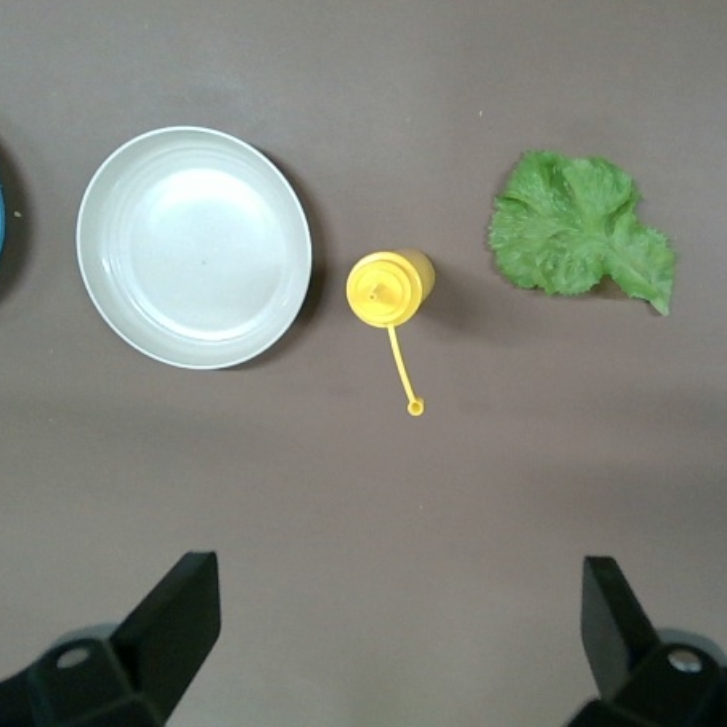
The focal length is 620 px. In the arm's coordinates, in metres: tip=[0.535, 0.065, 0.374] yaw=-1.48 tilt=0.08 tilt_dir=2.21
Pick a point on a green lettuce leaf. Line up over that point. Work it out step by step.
Green lettuce leaf: at (580, 230)
Where the gripper would land: (458, 345)
Error right in the picture ≈ 0.099 m
Error up in the picture ≈ 0.096 m
Picture right, in the arm's axes = (cos(yaw), sin(yaw)) = (cos(-1.48), sin(-1.48)) = (0.091, -0.996)
Picture up, in the arm's axes = (-sin(yaw), cos(yaw)) = (0.996, 0.091)
Move = error right · picture right + error up · picture up = 0.099 · (0.091, -0.996) + 0.096 · (0.996, 0.091) = (0.105, -0.090) m
Target = tip + move = (0.535, 0.065) + (0.105, -0.090) = (0.640, -0.025) m
Distance to move = √(0.105² + (-0.090)²) = 0.138 m
Lined up before moving (within 0.02 m)? 0.138 ≥ 0.02, so no
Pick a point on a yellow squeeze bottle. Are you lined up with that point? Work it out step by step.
Yellow squeeze bottle: at (387, 286)
Where the gripper would land: (458, 345)
Error right in the picture ≈ -0.037 m
Error up in the picture ≈ 0.061 m
Picture right, in the arm's axes = (cos(yaw), sin(yaw)) = (cos(-1.48), sin(-1.48)) = (0.091, -0.996)
Picture up, in the arm's axes = (-sin(yaw), cos(yaw)) = (0.996, 0.091)
Move = error right · picture right + error up · picture up = -0.037 · (0.091, -0.996) + 0.061 · (0.996, 0.091) = (0.057, 0.042) m
Target = tip + move = (0.535, 0.065) + (0.057, 0.042) = (0.592, 0.107) m
Distance to move = √(0.057² + 0.042²) = 0.071 m
Lined up (within 0.02 m)? 0.071 ≥ 0.02, so no
